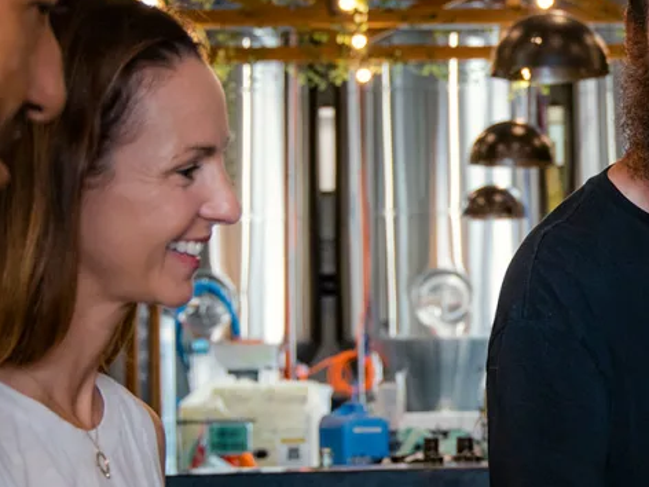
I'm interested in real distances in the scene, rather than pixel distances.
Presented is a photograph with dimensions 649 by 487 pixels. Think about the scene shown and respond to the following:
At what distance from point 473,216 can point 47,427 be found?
901 centimetres

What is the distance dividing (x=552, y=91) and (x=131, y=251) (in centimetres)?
1151

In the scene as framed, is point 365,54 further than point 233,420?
Yes

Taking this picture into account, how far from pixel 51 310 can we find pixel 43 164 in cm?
14

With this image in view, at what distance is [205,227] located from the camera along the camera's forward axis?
1819mm

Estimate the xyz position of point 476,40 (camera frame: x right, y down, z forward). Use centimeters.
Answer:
(121, -162, 1338)

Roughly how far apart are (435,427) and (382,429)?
361cm

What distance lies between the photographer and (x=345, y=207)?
1307 cm

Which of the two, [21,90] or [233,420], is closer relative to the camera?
[21,90]

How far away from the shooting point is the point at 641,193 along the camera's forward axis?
2250mm

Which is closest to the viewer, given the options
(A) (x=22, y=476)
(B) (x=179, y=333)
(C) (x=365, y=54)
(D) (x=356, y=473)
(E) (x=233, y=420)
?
(A) (x=22, y=476)

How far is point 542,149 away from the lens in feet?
28.9

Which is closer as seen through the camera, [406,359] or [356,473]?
[356,473]

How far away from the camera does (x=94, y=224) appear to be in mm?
1718

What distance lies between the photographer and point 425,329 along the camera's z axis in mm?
12717

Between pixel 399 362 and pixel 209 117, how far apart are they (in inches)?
429

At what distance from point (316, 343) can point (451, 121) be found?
2.00 meters

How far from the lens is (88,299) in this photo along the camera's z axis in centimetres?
177

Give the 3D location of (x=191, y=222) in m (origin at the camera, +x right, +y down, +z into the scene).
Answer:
(-0.13, -0.02, 1.76)

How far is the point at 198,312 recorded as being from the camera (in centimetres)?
774

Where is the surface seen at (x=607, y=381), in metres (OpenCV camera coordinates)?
(0.36, 0.18, 2.11)

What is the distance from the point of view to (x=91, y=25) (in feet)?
5.73

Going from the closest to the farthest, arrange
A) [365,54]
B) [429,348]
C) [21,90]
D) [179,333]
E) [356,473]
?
[21,90] < [356,473] < [179,333] < [365,54] < [429,348]
